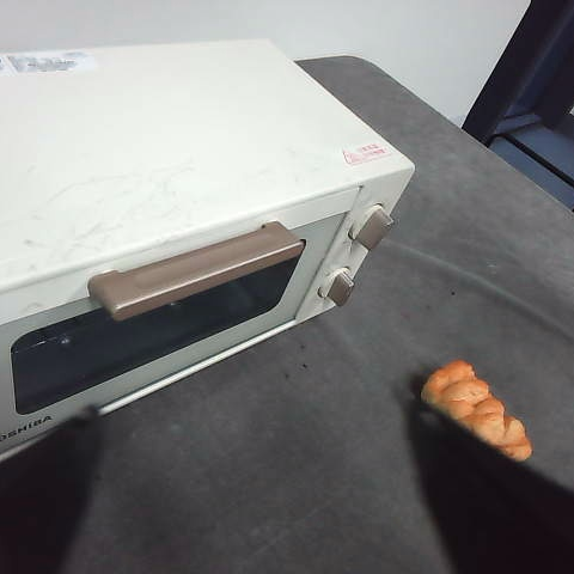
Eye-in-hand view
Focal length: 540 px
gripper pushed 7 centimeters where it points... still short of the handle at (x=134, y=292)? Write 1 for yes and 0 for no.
1
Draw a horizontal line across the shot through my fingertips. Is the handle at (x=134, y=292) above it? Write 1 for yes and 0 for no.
1
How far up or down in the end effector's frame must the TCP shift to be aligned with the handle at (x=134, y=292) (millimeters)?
down: 30
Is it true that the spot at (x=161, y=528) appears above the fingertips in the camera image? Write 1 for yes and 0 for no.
0
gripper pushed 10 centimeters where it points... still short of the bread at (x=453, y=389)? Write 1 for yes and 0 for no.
1
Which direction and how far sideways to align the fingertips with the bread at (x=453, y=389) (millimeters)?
right: 177
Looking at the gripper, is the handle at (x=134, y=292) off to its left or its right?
left
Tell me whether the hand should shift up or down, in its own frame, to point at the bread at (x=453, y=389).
down
